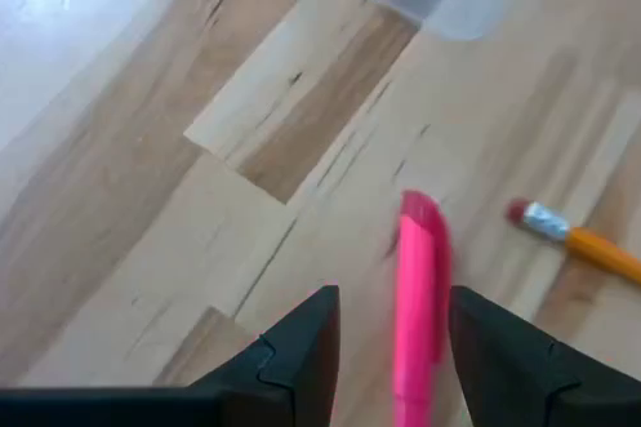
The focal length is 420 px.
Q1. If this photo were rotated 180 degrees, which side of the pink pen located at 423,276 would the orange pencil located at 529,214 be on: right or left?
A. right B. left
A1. B

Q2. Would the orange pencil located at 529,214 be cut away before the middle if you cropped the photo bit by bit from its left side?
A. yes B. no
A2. B

